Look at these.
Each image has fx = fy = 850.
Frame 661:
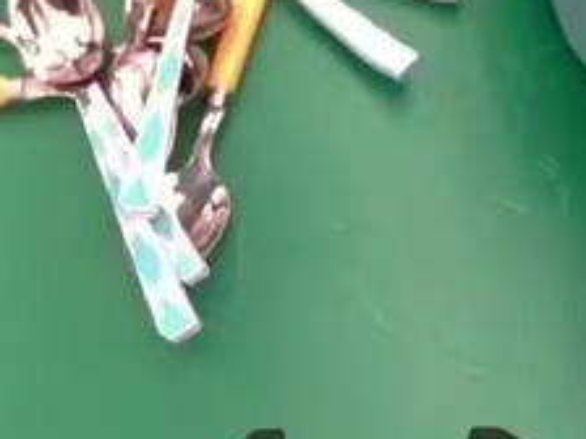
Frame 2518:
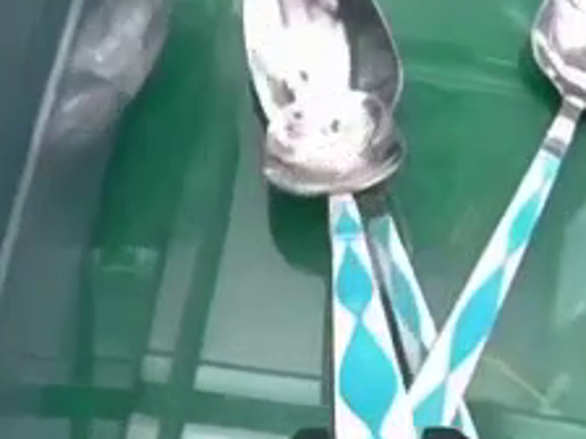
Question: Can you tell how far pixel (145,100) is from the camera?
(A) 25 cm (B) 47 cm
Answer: A

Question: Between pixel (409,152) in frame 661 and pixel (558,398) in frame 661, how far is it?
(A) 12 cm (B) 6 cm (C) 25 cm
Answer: A

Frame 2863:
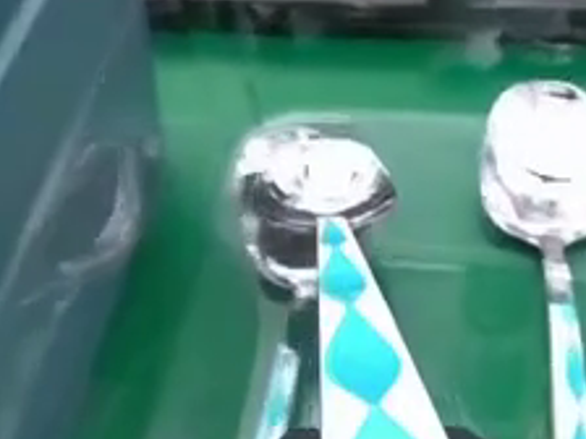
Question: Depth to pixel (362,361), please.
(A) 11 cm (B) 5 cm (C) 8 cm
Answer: A

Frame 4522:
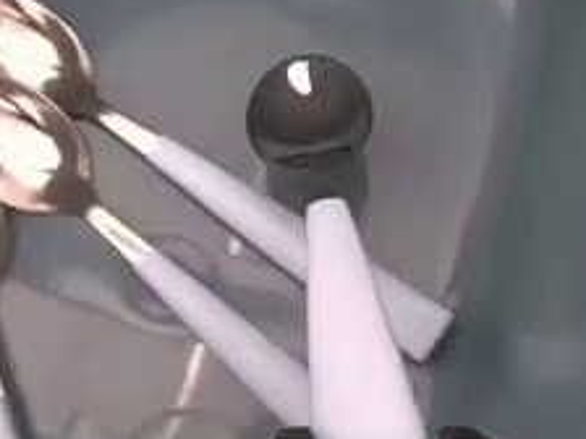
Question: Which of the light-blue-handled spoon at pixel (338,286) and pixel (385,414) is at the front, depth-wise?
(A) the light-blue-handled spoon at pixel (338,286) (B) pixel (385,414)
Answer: B

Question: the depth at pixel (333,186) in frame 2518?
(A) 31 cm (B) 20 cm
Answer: B

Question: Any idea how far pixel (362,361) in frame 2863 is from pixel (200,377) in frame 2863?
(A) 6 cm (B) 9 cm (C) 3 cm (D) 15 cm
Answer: D

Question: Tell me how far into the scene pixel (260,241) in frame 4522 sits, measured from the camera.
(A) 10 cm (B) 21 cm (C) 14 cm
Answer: B

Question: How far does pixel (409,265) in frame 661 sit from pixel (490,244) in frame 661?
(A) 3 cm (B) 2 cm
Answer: A

